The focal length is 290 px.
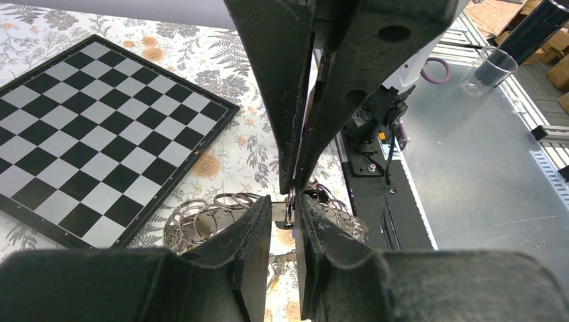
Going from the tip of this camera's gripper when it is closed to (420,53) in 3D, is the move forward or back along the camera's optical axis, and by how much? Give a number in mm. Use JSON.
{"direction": "forward", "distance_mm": 224}

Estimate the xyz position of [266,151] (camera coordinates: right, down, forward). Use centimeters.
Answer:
(-3.4, -2.1, 50.0)

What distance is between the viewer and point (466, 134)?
2.071 ft

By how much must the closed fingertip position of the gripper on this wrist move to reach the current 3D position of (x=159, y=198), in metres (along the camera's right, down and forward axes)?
(-0.173, 0.029, 0.248)

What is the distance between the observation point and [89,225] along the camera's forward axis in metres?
0.360

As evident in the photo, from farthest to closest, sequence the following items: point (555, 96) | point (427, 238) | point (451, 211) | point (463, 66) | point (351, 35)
point (555, 96), point (463, 66), point (451, 211), point (427, 238), point (351, 35)

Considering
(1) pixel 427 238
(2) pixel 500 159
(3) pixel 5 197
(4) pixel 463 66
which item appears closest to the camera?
(3) pixel 5 197

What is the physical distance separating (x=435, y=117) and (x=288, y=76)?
25.48 inches

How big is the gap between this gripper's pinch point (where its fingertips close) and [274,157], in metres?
0.351

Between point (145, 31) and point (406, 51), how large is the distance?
67.0 cm

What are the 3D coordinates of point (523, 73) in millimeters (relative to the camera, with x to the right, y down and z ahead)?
(2119, -810, 2548)

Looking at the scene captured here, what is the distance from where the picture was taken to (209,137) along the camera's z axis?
0.469m

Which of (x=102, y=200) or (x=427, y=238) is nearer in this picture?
(x=102, y=200)

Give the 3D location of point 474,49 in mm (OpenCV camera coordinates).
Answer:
(561, -339, 847)

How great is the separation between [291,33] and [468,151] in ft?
2.139

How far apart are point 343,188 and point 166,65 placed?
414 mm

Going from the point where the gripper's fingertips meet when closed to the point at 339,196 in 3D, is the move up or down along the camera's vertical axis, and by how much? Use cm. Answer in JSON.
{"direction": "down", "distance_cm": 3.6}

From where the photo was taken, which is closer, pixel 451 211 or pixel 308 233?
pixel 308 233

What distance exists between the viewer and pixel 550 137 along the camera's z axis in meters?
0.669

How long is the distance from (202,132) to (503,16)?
4.872 feet

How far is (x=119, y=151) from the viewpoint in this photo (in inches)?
16.57

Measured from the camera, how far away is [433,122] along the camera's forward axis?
63.1 centimetres

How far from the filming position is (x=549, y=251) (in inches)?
19.96

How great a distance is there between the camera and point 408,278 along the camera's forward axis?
31 millimetres

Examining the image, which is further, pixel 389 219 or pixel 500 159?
pixel 500 159

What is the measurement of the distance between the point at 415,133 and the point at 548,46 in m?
3.185

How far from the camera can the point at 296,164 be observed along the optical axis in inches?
5.39
